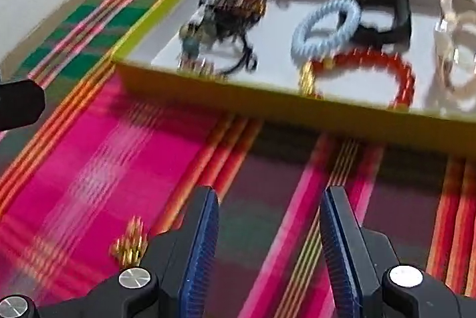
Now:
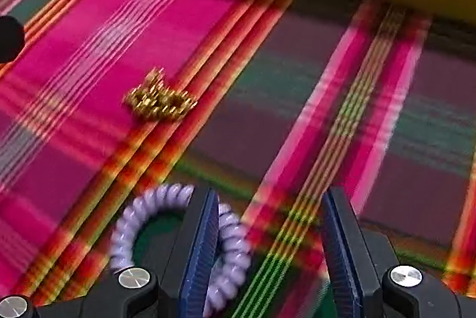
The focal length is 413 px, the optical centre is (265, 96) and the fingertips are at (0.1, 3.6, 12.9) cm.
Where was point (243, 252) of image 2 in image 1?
out of view
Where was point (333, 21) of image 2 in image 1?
[291, 162]
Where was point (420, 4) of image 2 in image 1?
[373, 136]
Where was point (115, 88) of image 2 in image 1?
[102, 238]
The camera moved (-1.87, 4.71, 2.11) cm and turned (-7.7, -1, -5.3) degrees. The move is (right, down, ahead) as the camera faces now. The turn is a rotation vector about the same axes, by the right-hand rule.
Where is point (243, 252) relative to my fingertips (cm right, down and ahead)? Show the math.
Same point in image 1: out of view, so can't triangulate
Estimated depth ≈ 13.4 cm
Right of the camera ≈ -0.8 cm
Down from the camera ≈ 5.3 cm
Offset = (right, down, depth) - fingertips = (-0.8, 5.3, 13.4) - (0.1, 3.6, 12.9) = (-0.9, 1.7, 0.5) cm
If I closed now, would that point be between the fingertips? maybe
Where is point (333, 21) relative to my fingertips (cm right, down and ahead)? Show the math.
Same point in image 1: (291, 162)
Lens distortion: small
Corrected for the turn = (291, 162) rotated by (7.7, 1, 5.3) degrees = (294, 108)
Parallax in y = 108 - 21 = 87 px
Pixels from centre = 108 - 96 = 12 px
Depth = (focal length × move down - pixels from centre × move ahead) / parallax = (413 × 4.71 - 12 × 2.11) / 87 = (1945.23 - 25.32) / 87 = 1919.91 / 87 = 22.1 cm
Right of the camera = (x - centre x) × depth / focal length = (333 - 265) × 22.1 / 413 = 3.6 cm
Down from the camera = (y - centre y) × depth / focal length = (21 - 96) × 22.1 / 413 = -4.0 cm
Offset = (right, down, depth) - fingertips = (3.6, -4.0, 22.1) - (0.1, 3.6, 12.9) = (3.5, -7.6, 9.2) cm
If I closed now, would that point be between the fingertips? no
